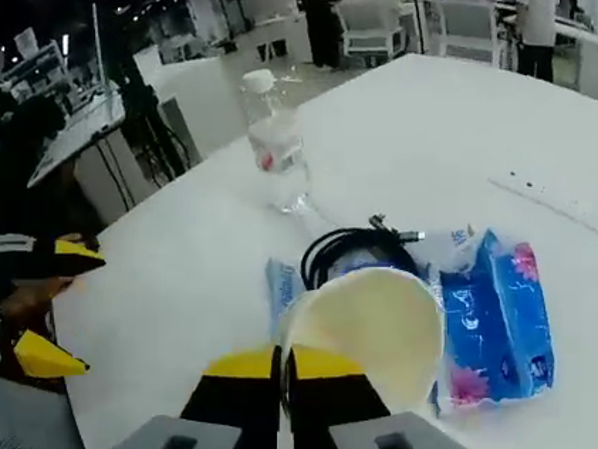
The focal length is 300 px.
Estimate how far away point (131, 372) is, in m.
0.252
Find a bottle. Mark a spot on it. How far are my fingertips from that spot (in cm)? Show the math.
Where the fingertips would meet: at (306, 339), depth ≈ 12.8 cm
Bottle: at (274, 137), depth ≈ 31.2 cm
Forward = object depth - fingertip depth = 31.2 - 12.8 = 18.4 cm
Right of the fingertips ≈ -1.8 cm
Down from the fingertips ≈ -14.1 cm
Distance = √(forward² + right² + down²) = √(18.4² + (-1.8)² + (-14.1)²) = 23.3 cm
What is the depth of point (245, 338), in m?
0.261
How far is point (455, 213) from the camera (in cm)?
30.6
